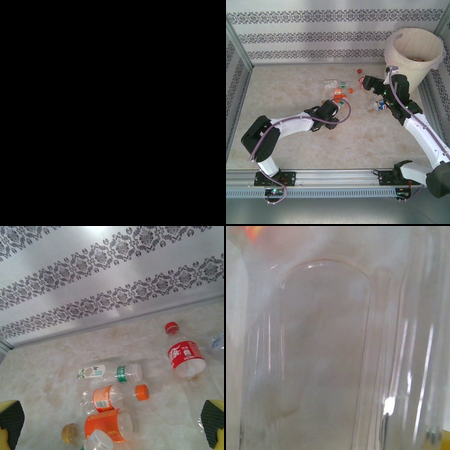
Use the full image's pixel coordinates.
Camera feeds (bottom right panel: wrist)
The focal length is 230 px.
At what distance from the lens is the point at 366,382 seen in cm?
13.7

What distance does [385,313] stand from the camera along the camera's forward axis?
0.467ft

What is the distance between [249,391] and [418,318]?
4.29 inches

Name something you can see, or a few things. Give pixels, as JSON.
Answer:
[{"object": "clear plastic bottle", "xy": [314, 362]}]

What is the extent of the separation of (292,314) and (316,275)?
2.8cm

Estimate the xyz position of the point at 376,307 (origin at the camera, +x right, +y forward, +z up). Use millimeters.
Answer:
(22, 143, 18)

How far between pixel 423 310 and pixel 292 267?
8.3 centimetres

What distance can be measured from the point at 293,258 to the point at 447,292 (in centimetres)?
9.3

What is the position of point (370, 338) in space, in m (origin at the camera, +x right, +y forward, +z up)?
(0.018, 0.140, -0.001)

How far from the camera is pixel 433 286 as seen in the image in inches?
5.70

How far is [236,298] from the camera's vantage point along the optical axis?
142mm

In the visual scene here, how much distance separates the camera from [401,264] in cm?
14.6

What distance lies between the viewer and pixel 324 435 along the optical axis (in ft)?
0.44

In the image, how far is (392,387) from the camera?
0.14m

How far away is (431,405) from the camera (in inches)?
5.36
